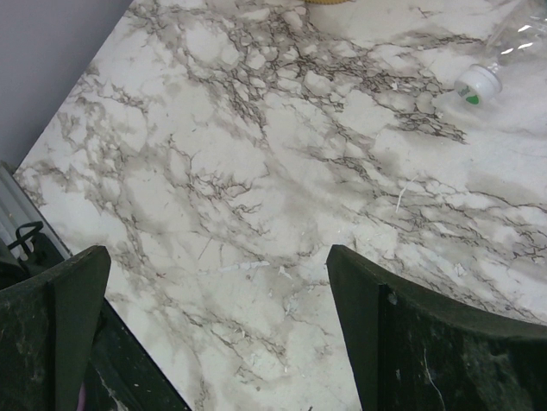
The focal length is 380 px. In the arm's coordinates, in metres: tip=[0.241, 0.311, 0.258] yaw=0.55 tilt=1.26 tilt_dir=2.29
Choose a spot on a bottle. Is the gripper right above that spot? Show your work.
Bottle: at (546, 28)
Going straight down, the gripper lands at: (339, 301)
Gap right in the image ≈ 0.210 m
Gap up in the image ≈ 0.229 m
Image right, in the arm's axes = (cos(yaw), sin(yaw)) = (cos(0.55), sin(0.55)) = (0.853, 0.523)
Image up, in the arm's axes = (-sin(yaw), cos(yaw)) = (-0.523, 0.853)
Move = gap right · image right + gap up · image up = 0.210 · (0.853, 0.523) + 0.229 · (-0.523, 0.853) = (0.059, 0.305) m
New position = tip + move = (0.241, 0.311) + (0.059, 0.305) = (0.300, 0.616) m
Length of the move = √(0.059² + 0.305²) = 0.311 m
Lined up (within 0.02 m)? 0.311 ≥ 0.02, so no
